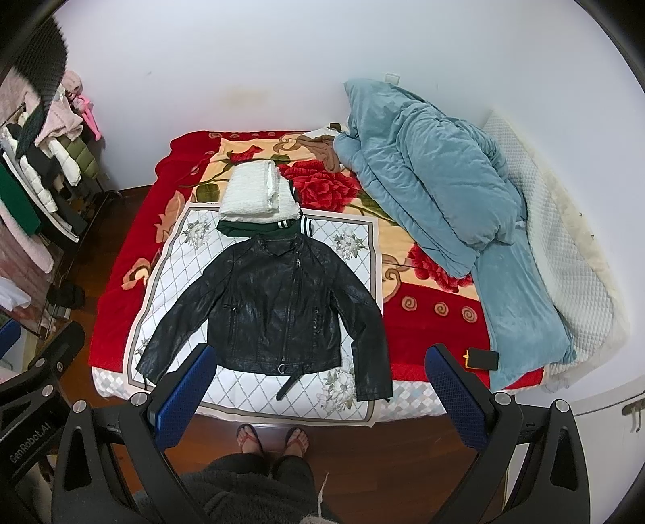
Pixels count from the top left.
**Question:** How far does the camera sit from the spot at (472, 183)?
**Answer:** ~851 mm

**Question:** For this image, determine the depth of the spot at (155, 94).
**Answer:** ~927 mm

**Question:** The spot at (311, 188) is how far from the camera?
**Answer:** ~1126 mm

